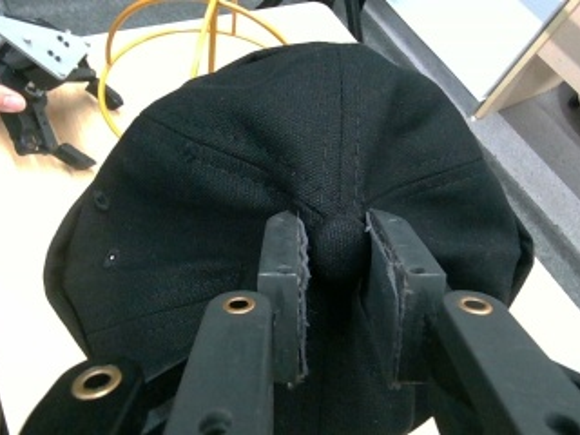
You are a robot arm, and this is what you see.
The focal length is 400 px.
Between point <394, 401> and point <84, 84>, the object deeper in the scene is point <84, 84>.
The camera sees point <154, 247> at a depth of 0.126 m.
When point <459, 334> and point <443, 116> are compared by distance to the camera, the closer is point <459, 334>.
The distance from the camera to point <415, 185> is 0.122 m.
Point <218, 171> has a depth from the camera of 0.114 m.
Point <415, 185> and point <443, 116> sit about 0.037 m from each other.
